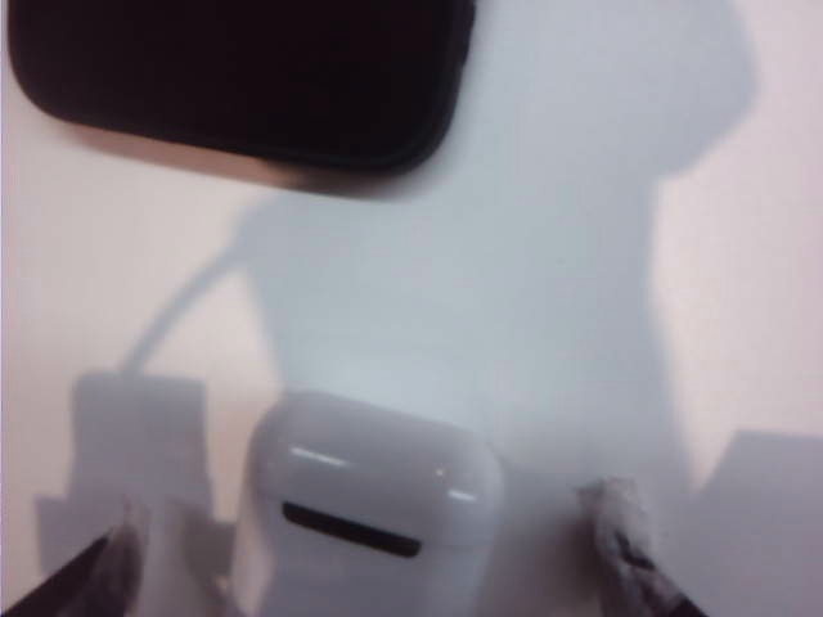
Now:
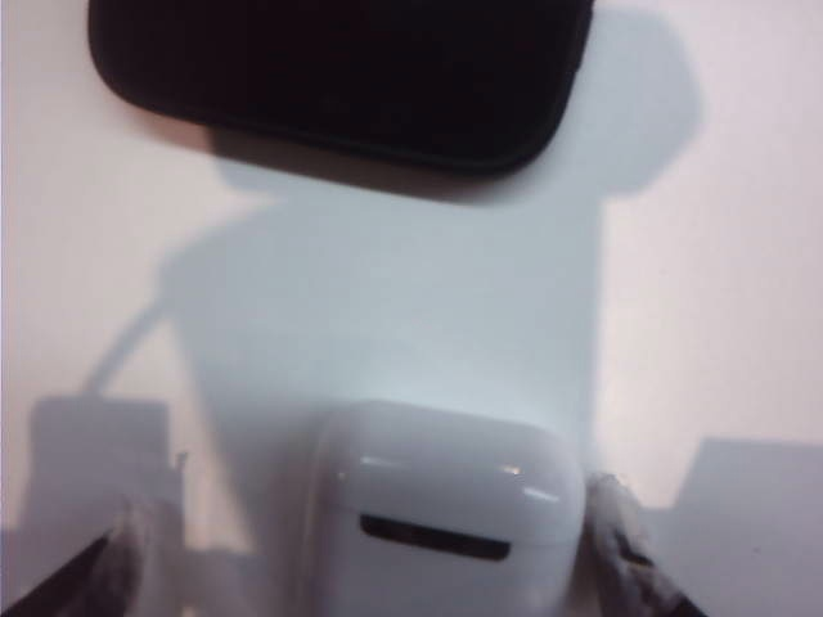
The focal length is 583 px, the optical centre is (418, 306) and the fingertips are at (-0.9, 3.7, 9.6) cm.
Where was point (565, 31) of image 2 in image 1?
[450, 29]
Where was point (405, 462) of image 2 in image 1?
[332, 455]
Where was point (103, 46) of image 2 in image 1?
[23, 63]
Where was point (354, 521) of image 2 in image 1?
[278, 508]
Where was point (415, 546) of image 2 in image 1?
[334, 538]
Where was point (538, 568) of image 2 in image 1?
[446, 568]
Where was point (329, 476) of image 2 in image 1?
[259, 464]
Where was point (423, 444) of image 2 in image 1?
[349, 438]
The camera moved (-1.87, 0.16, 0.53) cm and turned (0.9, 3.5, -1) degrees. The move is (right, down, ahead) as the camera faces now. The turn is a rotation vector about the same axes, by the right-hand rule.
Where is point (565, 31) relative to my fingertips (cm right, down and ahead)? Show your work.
Match in image 1: (450, 29)
Lens distortion: small
Without the rotation = (450, 29) rotated by (-0.9, -3.5, 1) degrees = (419, 41)
Disparity in x = 419 − 565 = -146 px
Pixels from centre = 419 − 418 = 1 px
Depth = (focal length × move right − pixels from centre × move ahead) / disparity = (583 × (-1.87) − 1 × 0.53) / (-146) = (-1090.21 − 0.53) / (-146) = -1090.74 / (-146) = 7.5 cm
Right of the camera = (x − centre x) × depth / focal length = (565 − 418) × 7.5 / 583 = 1.9 cm
Down from the camera = (y − centre y) × depth / focal length = (31 − 306) × 7.5 / 583 = -3.5 cm
Offset = (right, down, depth) − fingertips = (1.9, -3.5, 7.5) − (-0.9, 3.7, 9.6) = (2.8, -7.2, -2.1) cm
Between the fingers? no
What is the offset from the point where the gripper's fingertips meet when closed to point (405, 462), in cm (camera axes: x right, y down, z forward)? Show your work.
Match in image 1: (332, 455)
Lens distortion: small
Without the rotation = (332, 455) rotated by (-0.9, -3.5, 1) degrees = (292, 465)
Disparity in x = 292 − 405 = -113 px
Pixels from centre = 292 − 418 = -126 px
Depth = (focal length × move right − pixels from centre × move ahead) / disparity = (583 × (-1.87) − (-126) × 0.53) / (-113) = (-1090.21 − (-66.78)) / (-113) = -1023.43 / (-113) = 9.1 cm
Right of the camera = (x − centre x) × depth / focal length = (405 − 418) × 9.1 / 583 = -0.2 cm
Down from the camera = (y − centre y) × depth / focal length = (462 − 306) × 9.1 / 583 = 2.4 cm
Offset = (right, down, depth) − fingertips = (-0.2, 2.4, 9.1) − (-0.9, 3.7, 9.6) = (0.7, -1.3, -0.5) cm
Between the fingers? maybe
